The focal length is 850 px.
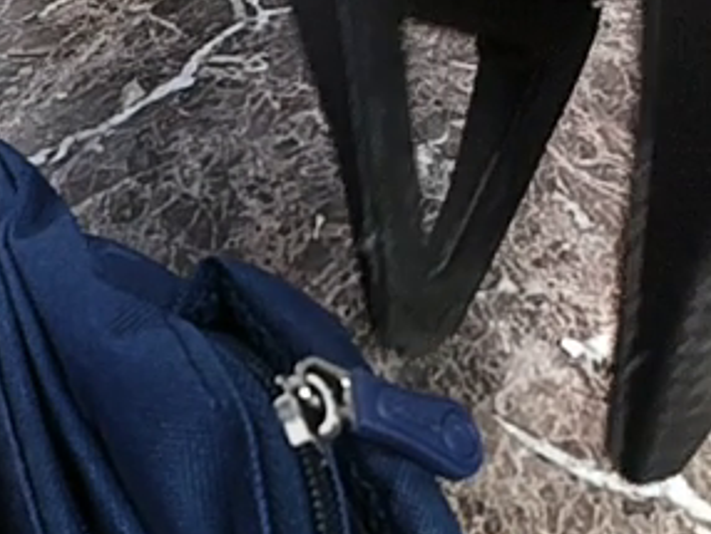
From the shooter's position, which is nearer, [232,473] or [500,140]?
[232,473]

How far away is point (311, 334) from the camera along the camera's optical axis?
0.144 meters

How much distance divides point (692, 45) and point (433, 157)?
0.177 m

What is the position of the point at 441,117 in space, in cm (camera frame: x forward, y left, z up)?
(27.2, -2.8, 4.8)

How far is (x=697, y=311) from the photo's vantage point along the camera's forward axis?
0.094 metres

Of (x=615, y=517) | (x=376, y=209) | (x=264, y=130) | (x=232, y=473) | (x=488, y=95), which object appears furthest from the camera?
(x=264, y=130)

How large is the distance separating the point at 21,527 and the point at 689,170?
3.91 inches

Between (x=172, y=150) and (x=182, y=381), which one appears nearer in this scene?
(x=182, y=381)

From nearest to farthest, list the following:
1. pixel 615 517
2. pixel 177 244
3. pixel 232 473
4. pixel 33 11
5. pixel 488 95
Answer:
pixel 232 473 < pixel 488 95 < pixel 615 517 < pixel 177 244 < pixel 33 11

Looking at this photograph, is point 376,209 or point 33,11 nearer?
point 376,209

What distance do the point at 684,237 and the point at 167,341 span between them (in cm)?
7.0

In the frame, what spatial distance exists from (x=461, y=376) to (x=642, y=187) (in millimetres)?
123

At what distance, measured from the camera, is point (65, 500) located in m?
0.116

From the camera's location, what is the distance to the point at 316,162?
25.5 cm

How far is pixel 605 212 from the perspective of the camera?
250mm

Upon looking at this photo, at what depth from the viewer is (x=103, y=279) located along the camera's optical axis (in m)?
0.133

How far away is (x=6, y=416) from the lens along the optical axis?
0.120 meters

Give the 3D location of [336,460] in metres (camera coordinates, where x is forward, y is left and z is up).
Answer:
(0.114, 0.003, -0.026)

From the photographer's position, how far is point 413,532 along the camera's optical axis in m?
0.113

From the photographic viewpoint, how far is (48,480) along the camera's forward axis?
116 mm

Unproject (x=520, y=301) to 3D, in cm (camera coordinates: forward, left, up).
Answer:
(22.7, -4.5, -0.9)

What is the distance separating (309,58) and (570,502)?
0.390 ft
